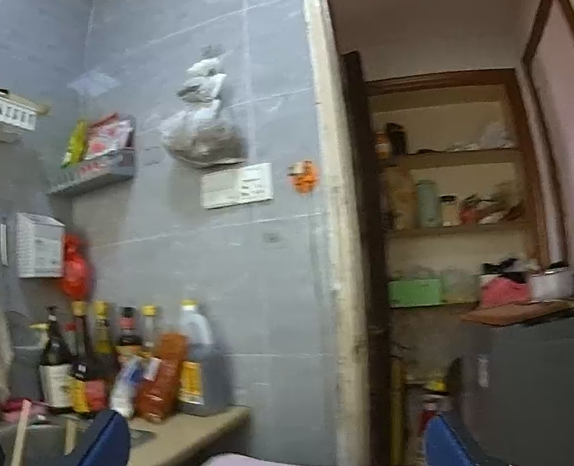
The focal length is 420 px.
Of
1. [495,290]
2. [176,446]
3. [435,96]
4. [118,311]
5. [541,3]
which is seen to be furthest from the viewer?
[435,96]

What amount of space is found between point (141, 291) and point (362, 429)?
63.6cm

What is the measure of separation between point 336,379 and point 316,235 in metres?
0.308

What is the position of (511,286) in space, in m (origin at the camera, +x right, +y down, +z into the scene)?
(1.000, 0.203, 1.652)

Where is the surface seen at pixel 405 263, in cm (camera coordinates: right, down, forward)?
(61.5, 14.7, 211.0)

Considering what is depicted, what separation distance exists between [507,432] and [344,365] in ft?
2.096

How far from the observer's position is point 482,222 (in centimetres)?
196.1

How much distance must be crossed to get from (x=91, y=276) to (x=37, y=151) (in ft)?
1.305

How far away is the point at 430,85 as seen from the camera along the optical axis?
204.2cm

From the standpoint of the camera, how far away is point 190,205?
3.241 feet

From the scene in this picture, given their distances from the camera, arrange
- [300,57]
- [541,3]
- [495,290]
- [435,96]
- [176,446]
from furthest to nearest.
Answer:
[435,96], [495,290], [541,3], [300,57], [176,446]

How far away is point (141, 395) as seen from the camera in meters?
0.802

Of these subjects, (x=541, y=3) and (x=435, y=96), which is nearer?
(x=541, y=3)

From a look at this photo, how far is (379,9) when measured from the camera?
186.1 centimetres

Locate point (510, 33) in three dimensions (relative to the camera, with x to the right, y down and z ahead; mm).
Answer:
(1213, -1147, 1864)

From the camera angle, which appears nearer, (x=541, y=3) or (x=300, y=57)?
(x=300, y=57)

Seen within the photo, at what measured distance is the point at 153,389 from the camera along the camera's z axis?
2.627 feet

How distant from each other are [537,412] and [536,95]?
1522mm

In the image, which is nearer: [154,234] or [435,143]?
[154,234]

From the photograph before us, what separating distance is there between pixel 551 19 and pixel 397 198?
3.985ft

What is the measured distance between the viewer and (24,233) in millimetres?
904

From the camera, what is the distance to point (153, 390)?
2.622 feet

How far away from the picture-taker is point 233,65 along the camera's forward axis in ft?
3.283
